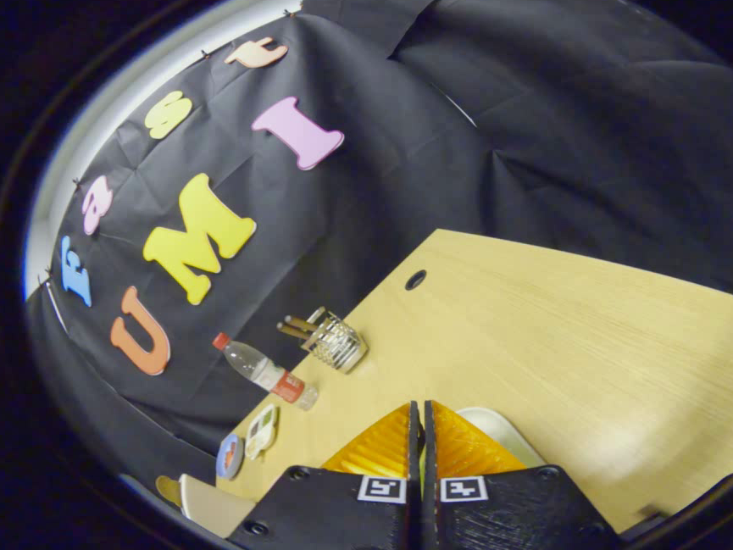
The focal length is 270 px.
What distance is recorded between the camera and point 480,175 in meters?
0.83

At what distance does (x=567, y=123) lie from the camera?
0.43 m

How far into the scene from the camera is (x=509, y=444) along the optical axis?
6.14 inches

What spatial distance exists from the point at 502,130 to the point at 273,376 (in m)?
0.95

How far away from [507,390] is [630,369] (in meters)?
0.13

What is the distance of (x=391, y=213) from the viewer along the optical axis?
0.85m

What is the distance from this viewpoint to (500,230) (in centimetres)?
89.4

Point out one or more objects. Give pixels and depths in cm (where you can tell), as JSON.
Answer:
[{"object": "clear plastic bottle", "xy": [263, 370]}, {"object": "booth wall", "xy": [579, 119], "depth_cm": 38.8}, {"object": "small square black-and-white marker", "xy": [381, 489]}, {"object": "tabletop", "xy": [560, 338], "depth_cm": 21.2}, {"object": "ribbed glass holder", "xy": [335, 343]}, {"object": "small round disc", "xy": [229, 457]}]

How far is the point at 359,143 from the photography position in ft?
2.56

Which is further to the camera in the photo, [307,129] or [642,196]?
[307,129]

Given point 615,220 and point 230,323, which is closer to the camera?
point 615,220

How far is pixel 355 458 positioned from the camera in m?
0.08

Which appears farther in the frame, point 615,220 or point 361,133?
point 361,133

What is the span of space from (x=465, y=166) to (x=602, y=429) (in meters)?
0.92

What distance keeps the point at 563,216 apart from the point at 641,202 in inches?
12.91

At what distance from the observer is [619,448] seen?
84 millimetres

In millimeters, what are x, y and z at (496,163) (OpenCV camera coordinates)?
(424, -451, 792)

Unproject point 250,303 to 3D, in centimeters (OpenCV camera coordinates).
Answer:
(-38.3, 10.0, 82.4)
